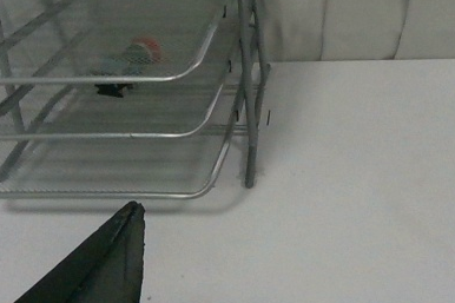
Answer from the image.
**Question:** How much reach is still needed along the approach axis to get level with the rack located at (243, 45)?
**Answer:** 367mm

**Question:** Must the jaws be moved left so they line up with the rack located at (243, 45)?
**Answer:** yes

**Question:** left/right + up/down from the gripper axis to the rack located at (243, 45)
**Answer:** 45mm to the left, 123mm down

